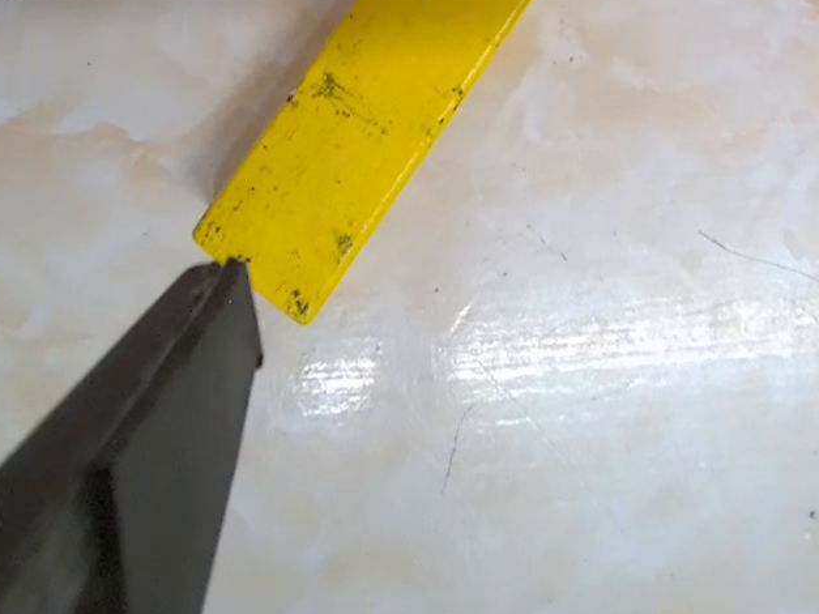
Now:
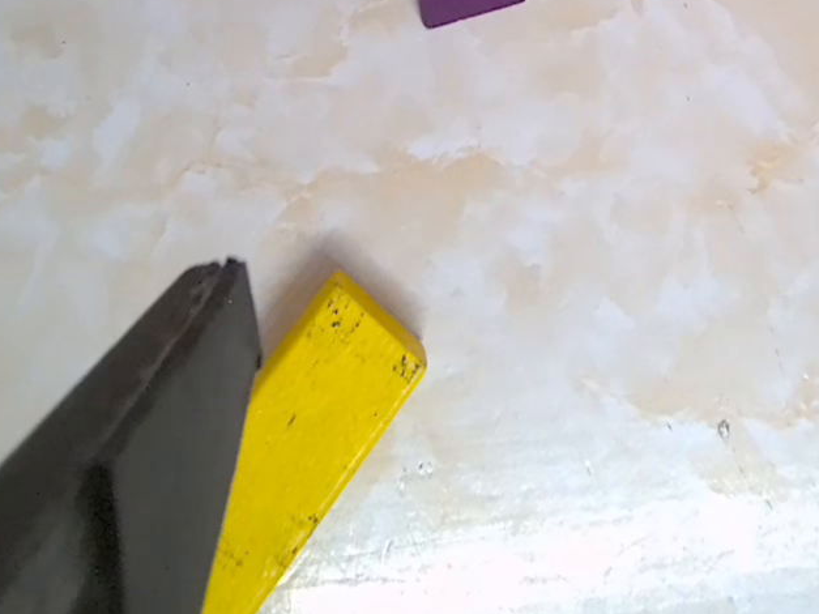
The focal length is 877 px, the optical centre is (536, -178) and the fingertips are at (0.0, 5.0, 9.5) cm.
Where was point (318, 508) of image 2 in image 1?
[463, 81]
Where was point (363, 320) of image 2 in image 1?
out of view
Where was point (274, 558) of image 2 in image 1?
[421, 128]
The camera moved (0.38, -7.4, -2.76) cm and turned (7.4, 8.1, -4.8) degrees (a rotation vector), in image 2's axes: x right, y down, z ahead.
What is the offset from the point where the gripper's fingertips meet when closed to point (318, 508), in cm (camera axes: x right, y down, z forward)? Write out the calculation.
Same point in image 1: (463, 81)
Lens distortion: small, but non-square pixels can throw off triangulation
Depth by eye ≈ 19.6 cm
Right of the camera ≈ -4.9 cm
Down from the camera ≈ 14.4 cm
Offset = (right, down, depth) − fingertips = (-4.9, 14.4, 19.6) − (0.0, 5.0, 9.5) = (-4.9, 9.4, 10.1) cm
Between the fingers? no
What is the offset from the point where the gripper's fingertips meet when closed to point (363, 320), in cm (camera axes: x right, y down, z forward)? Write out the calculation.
Same point in image 1: out of view, so can't triangulate
Depth by eye ≈ 20.4 cm
Right of the camera ≈ -4.0 cm
Down from the camera ≈ 10.9 cm
Offset = (right, down, depth) − fingertips = (-4.0, 10.9, 20.4) − (0.0, 5.0, 9.5) = (-4.0, 5.9, 10.9) cm
Between the fingers? no
